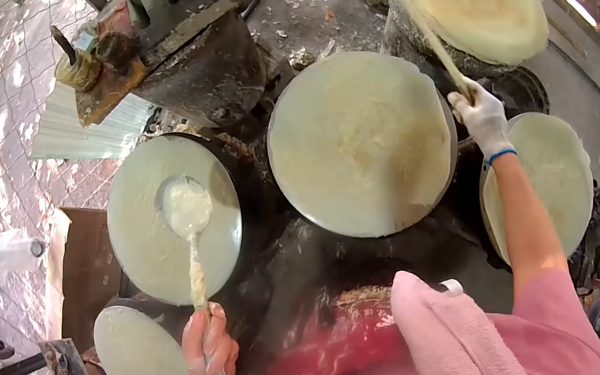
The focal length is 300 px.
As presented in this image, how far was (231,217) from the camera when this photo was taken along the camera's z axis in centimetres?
59.2

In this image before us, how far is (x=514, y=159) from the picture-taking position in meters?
0.370

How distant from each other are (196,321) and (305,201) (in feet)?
1.058

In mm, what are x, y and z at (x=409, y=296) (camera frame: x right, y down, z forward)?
(131, 131, 321)

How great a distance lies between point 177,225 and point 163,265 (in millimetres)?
267

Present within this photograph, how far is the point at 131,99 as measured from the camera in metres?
1.093

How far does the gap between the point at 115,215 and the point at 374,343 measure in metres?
0.660

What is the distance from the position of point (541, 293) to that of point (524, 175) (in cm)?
18.4

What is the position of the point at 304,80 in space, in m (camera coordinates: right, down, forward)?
(0.006, -0.225, 0.591)

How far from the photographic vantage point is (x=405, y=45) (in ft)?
2.380

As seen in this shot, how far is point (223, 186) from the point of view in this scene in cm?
59.3

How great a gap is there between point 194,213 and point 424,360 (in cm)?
34.2

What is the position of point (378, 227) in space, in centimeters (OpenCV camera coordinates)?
(15.2, 7.7, 56.0)

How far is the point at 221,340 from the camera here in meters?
0.311

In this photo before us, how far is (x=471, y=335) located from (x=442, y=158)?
0.404 m

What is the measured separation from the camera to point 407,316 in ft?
0.935

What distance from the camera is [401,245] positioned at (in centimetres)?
127.0

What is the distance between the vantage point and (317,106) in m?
0.583
